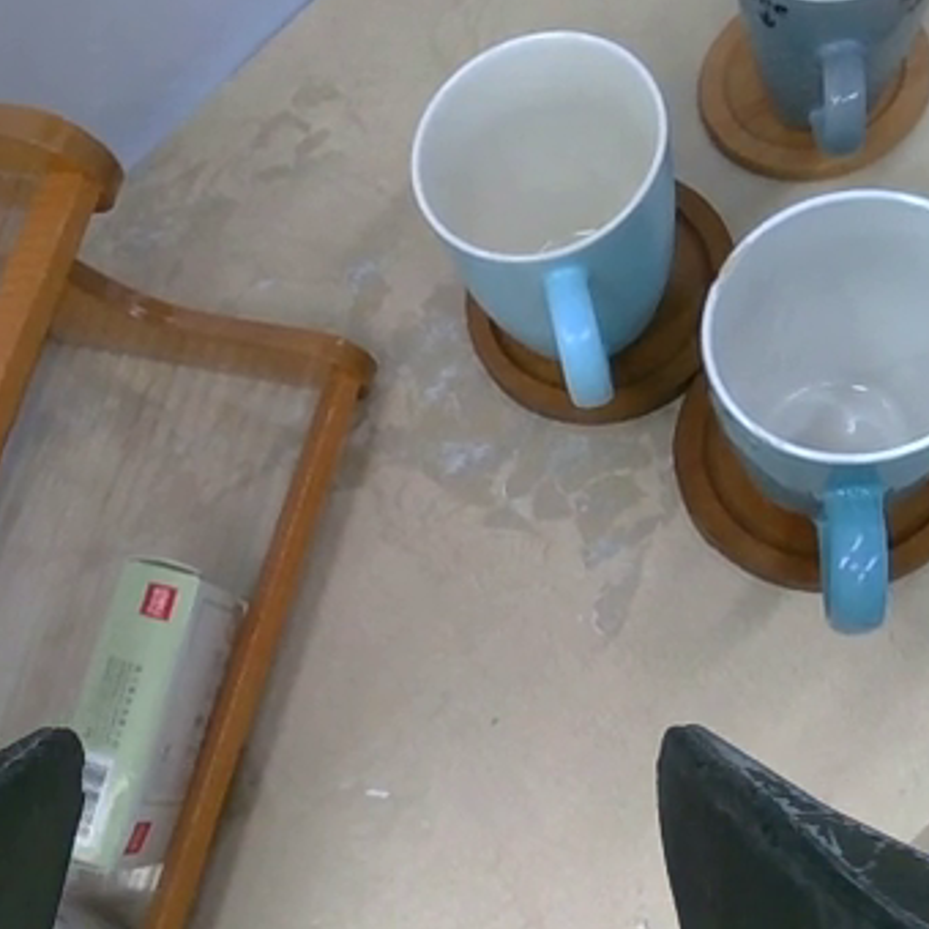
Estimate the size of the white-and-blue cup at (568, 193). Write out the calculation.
Physical size ≈ 10.2 cm
Edges: (454, 75), (663, 290)
Size in the image = √((663 - 454)² + (290 - 75)²) = 300 px
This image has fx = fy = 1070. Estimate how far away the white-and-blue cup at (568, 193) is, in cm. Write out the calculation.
Distance from the camera = focal length × physical size / size in the image = 1070 × 10.2 / 300 = 36.4 cm
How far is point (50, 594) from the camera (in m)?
0.48
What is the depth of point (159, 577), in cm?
39.4
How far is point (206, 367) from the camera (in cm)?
48.2
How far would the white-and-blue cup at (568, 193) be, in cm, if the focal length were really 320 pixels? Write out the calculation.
Distance from the camera = focal length × physical size / size in the image = 320 × 10.2 / 300 = 10.9 cm
